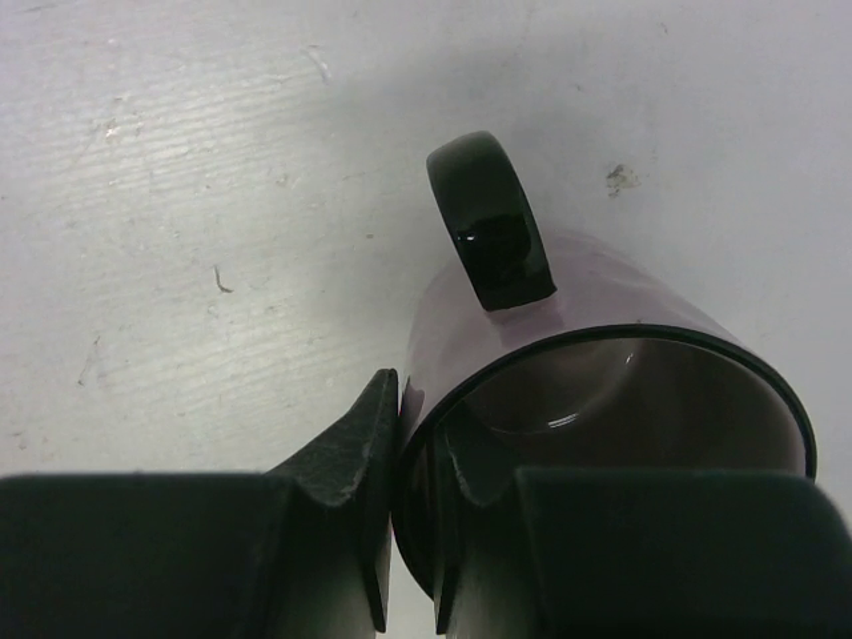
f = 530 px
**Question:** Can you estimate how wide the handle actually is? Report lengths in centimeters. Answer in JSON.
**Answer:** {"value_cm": 1.7}

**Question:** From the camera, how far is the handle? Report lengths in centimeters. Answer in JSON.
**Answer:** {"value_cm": 10.2}

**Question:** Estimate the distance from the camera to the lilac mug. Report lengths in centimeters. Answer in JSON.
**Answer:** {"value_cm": 9.6}

